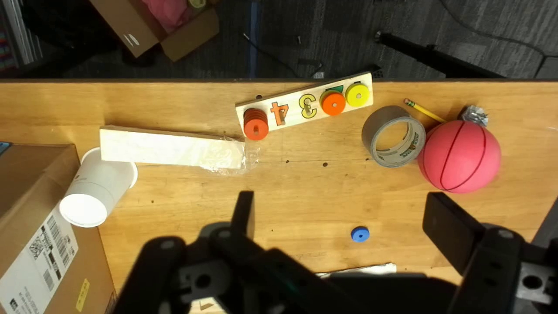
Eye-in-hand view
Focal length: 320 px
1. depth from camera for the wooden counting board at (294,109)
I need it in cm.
51 centimetres.
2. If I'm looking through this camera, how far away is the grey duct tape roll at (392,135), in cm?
56 centimetres.
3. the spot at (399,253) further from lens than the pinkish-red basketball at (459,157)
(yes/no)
Yes.
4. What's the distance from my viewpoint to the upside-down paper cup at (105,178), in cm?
47 centimetres.
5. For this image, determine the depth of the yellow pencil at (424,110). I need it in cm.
54 centimetres.
